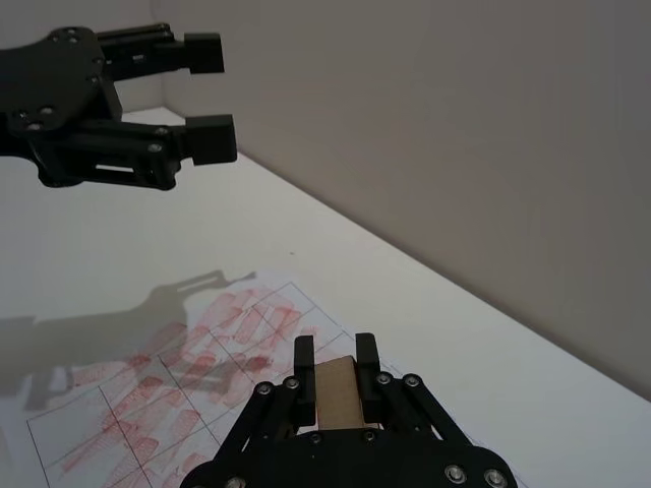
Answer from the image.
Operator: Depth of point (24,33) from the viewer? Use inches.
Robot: Relative to the camera, point (24,33) sits at a depth of 22.3 inches.
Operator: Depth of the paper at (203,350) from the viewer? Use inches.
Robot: Relative to the camera, the paper at (203,350) sits at a depth of 11.5 inches.
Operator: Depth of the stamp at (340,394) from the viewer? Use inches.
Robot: Relative to the camera, the stamp at (340,394) sits at a depth of 5.8 inches.
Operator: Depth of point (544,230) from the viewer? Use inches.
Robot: Relative to the camera, point (544,230) sits at a depth of 11.3 inches.
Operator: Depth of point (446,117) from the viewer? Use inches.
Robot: Relative to the camera, point (446,117) sits at a depth of 12.3 inches.
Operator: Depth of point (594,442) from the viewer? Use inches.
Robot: Relative to the camera, point (594,442) sits at a depth of 9.7 inches.
